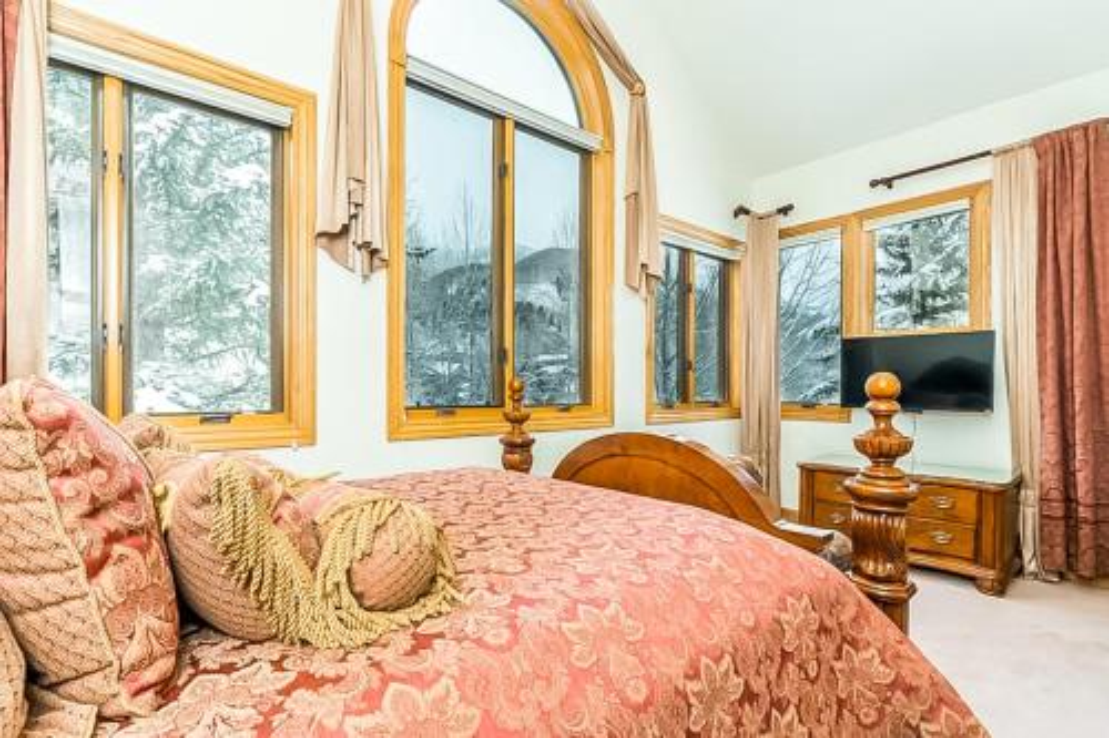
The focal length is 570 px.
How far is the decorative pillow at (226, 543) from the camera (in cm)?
71.9
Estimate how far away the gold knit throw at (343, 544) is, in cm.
74.4
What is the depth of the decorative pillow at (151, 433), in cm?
124.0
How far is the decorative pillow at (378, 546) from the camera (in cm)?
82.2
